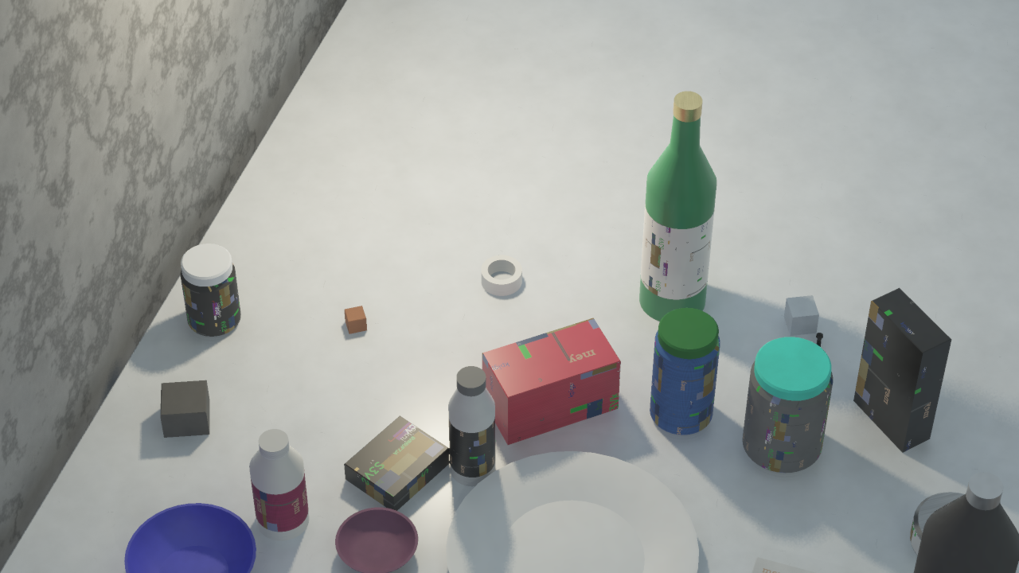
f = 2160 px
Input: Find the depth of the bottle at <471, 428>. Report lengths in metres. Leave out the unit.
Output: 2.22
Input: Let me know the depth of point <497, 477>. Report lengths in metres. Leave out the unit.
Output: 2.27
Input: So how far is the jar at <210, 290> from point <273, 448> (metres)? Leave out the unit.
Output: 0.29
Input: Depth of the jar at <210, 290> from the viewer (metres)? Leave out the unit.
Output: 2.37
